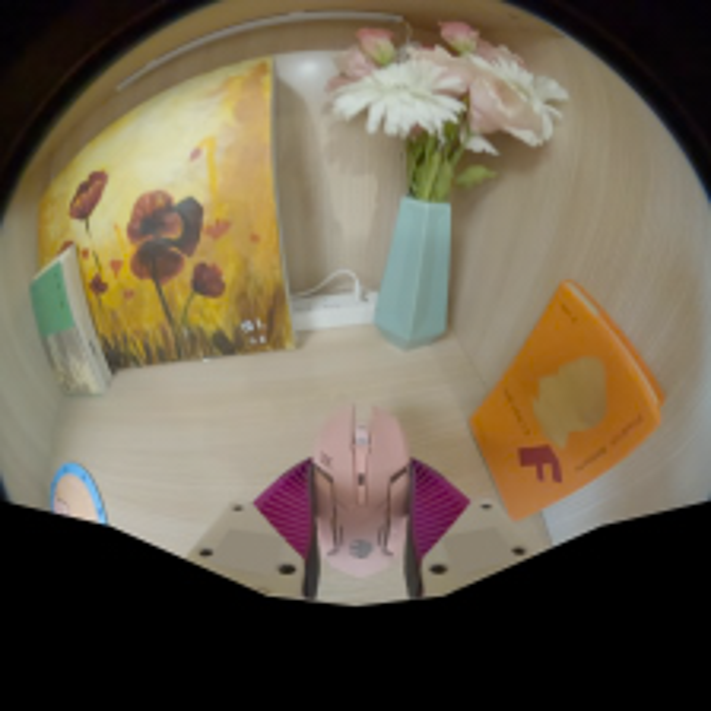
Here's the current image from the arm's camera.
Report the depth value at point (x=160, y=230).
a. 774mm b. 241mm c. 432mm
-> b
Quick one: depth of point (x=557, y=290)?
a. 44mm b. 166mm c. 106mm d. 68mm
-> b
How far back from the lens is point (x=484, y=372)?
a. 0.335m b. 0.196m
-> a
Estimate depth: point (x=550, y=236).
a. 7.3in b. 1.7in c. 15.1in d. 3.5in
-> a
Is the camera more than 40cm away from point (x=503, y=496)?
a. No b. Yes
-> a
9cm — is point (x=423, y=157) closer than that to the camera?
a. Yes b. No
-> b
